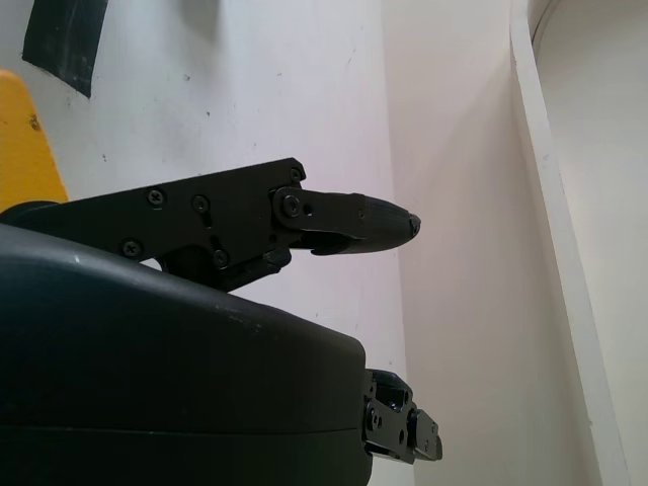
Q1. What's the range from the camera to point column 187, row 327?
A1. Its depth is about 2.5 in.

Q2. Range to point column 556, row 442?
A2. The camera is 25.9 in from point column 556, row 442.

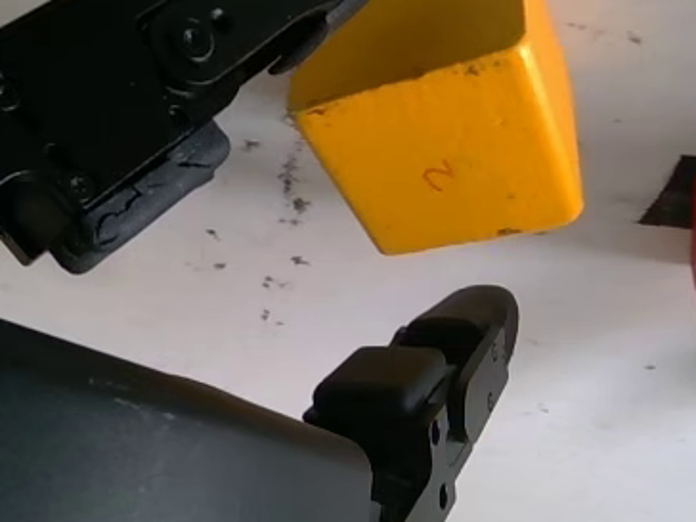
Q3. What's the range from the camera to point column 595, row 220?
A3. Its depth is about 9.1 in.

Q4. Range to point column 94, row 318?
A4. The camera is 12.2 in from point column 94, row 318.

